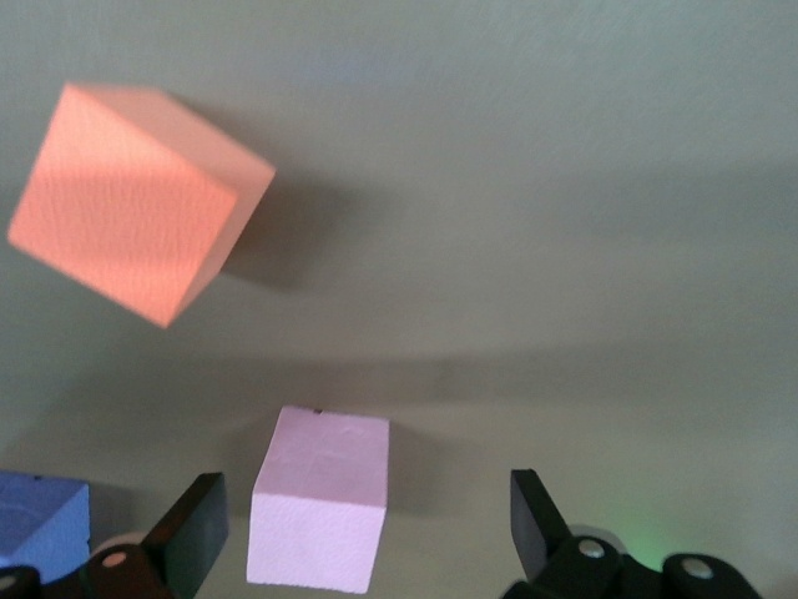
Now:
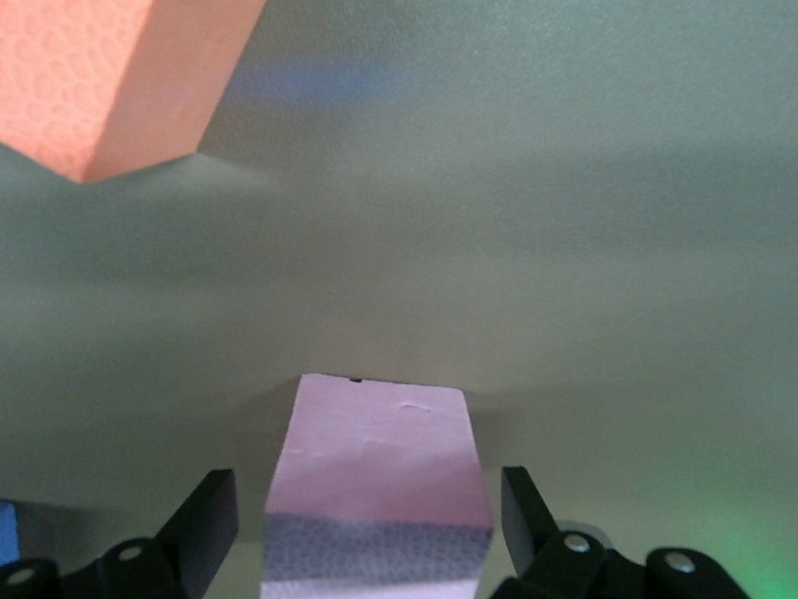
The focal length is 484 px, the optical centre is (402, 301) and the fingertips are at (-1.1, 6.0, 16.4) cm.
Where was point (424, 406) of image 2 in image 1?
[360, 431]
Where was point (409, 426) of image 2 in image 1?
[347, 444]
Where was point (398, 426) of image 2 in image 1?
[340, 444]
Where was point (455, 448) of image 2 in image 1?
[374, 460]
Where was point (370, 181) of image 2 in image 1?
[330, 287]
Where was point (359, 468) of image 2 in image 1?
[311, 471]
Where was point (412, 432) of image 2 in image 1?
[348, 448]
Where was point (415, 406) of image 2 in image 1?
[354, 431]
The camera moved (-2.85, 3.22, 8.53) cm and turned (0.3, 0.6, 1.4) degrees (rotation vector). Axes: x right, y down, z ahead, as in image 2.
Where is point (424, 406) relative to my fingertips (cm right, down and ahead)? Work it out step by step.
Match in image 1: (360, 431)
Lens distortion: small
Corrected for the turn = (360, 431) rotated by (-0.3, -0.6, -1.4) degrees = (358, 435)
Parallax in x = 358 - 424 = -66 px
Pixels from centre = 358 - 402 = -44 px
Depth = (focal length * move right - pixels from centre * move ahead) / parallax = (484 * (-2.85) - (-44) * 8.53) / (-66) = (-1379.4 - (-375.32)) / (-66) = -1004.08 / (-66) = 15.2 cm
Right of the camera = (x - centre x) * depth / focal length = (424 - 402) * 15.2 / 484 = 0.7 cm
Down from the camera = (y - centre y) * depth / focal length = (406 - 301) * 15.2 / 484 = 3.3 cm
Offset = (right, down, depth) - fingertips = (0.7, 3.3, 15.2) - (-1.1, 6.0, 16.4) = (1.8, -2.7, -1.2) cm
Between the fingers? no
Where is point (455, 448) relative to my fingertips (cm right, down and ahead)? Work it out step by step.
Match in image 1: (374, 460)
Lens distortion: small
Corrected for the turn = (374, 460) rotated by (-0.3, -0.6, -1.4) degrees = (373, 464)
Parallax in x = 373 - 455 = -82 px
Pixels from centre = 373 - 402 = -29 px
Depth = (focal length * move right - pixels from centre * move ahead) / parallax = (484 * (-2.85) - (-29) * 8.53) / (-82) = (-1379.4 - (-247.37)) / (-82) = -1132.03 / (-82) = 13.8 cm
Right of the camera = (x - centre x) * depth / focal length = (455 - 402) * 13.8 / 484 = 1.5 cm
Down from the camera = (y - centre y) * depth / focal length = (448 - 301) * 13.8 / 484 = 4.2 cm
Offset = (right, down, depth) - fingertips = (1.5, 4.2, 13.8) - (-1.1, 6.0, 16.4) = (2.6, -1.8, -2.6) cm
Between the fingers? no
